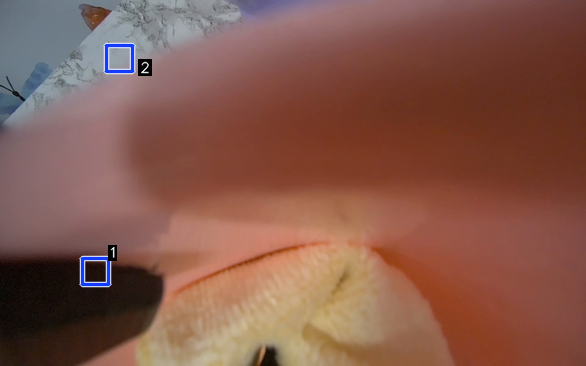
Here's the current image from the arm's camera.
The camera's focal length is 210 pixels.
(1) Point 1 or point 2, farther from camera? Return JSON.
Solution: {"estimate": "point 2"}
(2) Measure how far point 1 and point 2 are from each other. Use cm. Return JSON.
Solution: {"estimate_cm": 38.7}
